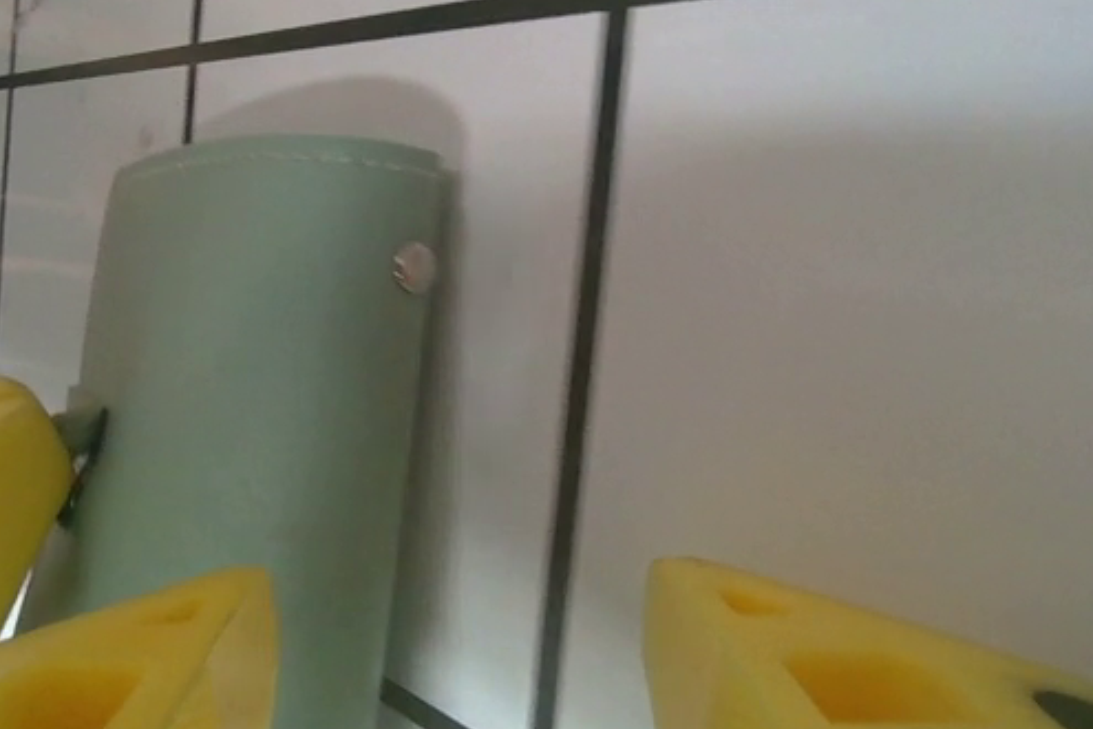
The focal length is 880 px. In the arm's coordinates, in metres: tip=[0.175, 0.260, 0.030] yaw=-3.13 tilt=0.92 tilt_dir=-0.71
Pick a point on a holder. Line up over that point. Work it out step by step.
Holder: at (266, 407)
Where the gripper would land: (574, 574)
Gap right in the picture ≈ -0.030 m
Gap up in the picture ≈ 0.020 m
Picture right, in the arm's axes = (cos(yaw), sin(yaw)) = (cos(-3.13), sin(-3.13)) = (-1.000, -0.012)
Picture up, in the arm's axes = (-sin(yaw), cos(yaw)) = (0.012, -1.000)
Move = gap right × picture right + gap up × picture up = -0.030 × (-1.000, -0.012) + 0.020 × (0.012, -1.000) = (0.030, -0.020) m
New position = tip + move = (0.175, 0.260) + (0.030, -0.020) = (0.205, 0.240) m
Distance to move = √(0.030² + (-0.020)²) = 0.036 m
Lined up already (within 0.02 m)? 0.036 ≥ 0.02, so no
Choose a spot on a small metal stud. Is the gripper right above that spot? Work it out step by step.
Small metal stud: at (416, 266)
Where the gripper would land: (574, 574)
Gap right in the picture ≈ -0.018 m
Gap up in the picture ≈ 0.038 m
Picture right, in the arm's axes = (cos(yaw), sin(yaw)) = (cos(-3.13), sin(-3.13)) = (-1.000, -0.012)
Picture up, in the arm's axes = (-sin(yaw), cos(yaw)) = (0.012, -1.000)
Move = gap right × picture right + gap up × picture up = -0.018 × (-1.000, -0.012) + 0.038 × (0.012, -1.000) = (0.018, -0.038) m
New position = tip + move = (0.175, 0.260) + (0.018, -0.038) = (0.193, 0.222) m
Distance to move = √(0.018² + (-0.038)²) = 0.042 m
Lined up (within 0.02 m)? 0.042 ≥ 0.02, so no
